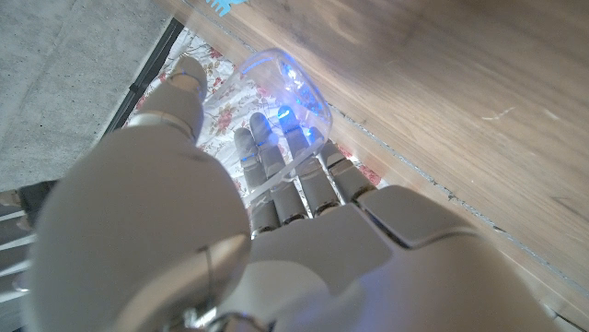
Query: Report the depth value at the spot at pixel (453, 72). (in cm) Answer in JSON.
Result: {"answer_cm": 10.2}
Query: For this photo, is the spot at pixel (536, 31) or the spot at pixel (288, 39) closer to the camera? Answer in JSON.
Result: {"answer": "spot at pixel (536, 31)"}
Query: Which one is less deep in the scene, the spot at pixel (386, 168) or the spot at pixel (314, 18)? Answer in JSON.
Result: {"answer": "spot at pixel (314, 18)"}
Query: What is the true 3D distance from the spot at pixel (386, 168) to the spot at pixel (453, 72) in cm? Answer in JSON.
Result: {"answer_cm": 30.3}
